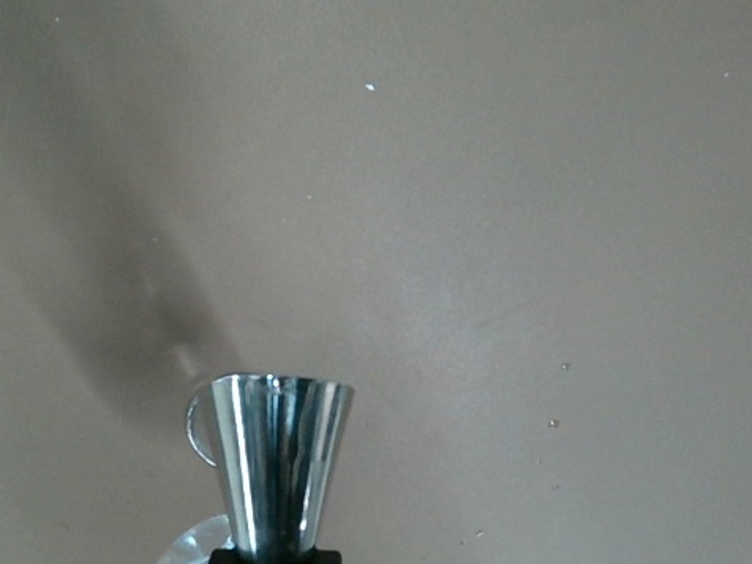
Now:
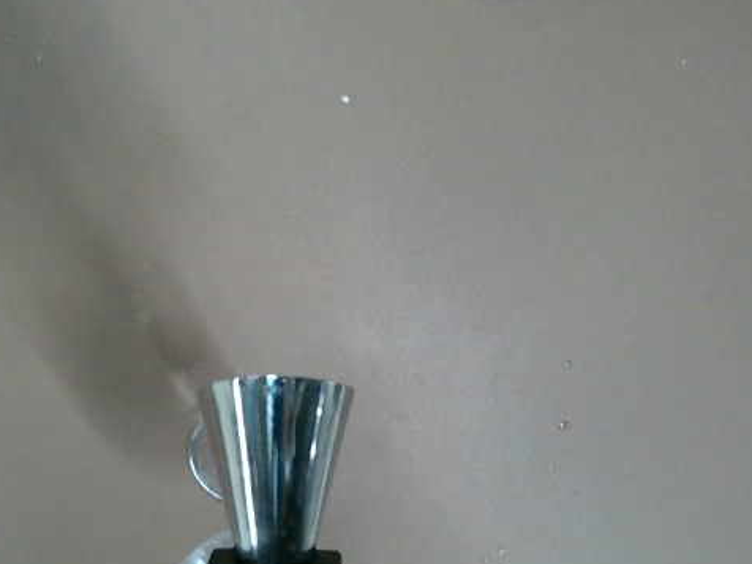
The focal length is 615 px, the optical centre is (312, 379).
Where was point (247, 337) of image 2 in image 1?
[251, 316]
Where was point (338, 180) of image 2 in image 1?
[355, 169]
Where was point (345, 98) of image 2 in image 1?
[369, 86]
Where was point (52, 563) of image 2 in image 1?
[51, 510]
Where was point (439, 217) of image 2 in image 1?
[454, 214]
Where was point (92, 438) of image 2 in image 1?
[94, 399]
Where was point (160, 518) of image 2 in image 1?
[155, 478]
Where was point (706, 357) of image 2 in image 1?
[704, 372]
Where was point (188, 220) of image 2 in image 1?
[201, 197]
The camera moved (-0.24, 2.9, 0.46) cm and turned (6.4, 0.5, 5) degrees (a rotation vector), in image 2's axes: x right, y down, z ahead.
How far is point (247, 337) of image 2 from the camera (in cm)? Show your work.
In image 1: (251, 316)
Lens distortion: small
Without the rotation = (251, 316) rotated by (-6.4, -0.5, -5) degrees = (244, 391)
Shift in y = 391 - 337 = 54 px
Pixels from centre = 391 - 379 = 12 px
Depth = (focal length · move down - pixels from centre · move ahead) / shift = (615 · 2.9 - 12 · 0.46) / 54 = (1783.5 - 5.52) / 54 = 1777.98 / 54 = 32.9 cm
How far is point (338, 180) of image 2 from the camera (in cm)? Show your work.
In image 1: (355, 169)
Lens distortion: small
Without the rotation = (355, 169) rotated by (-6.4, -0.5, -5) degrees = (333, 241)
Shift in y = 241 - 180 = 61 px
Pixels from centre = 241 - 379 = -138 px
Depth = (focal length · move down - pixels from centre · move ahead) / shift = (615 · 2.9 - (-138) · 0.46) / 61 = (1783.5 - (-63.48)) / 61 = 1846.98 / 61 = 30.3 cm
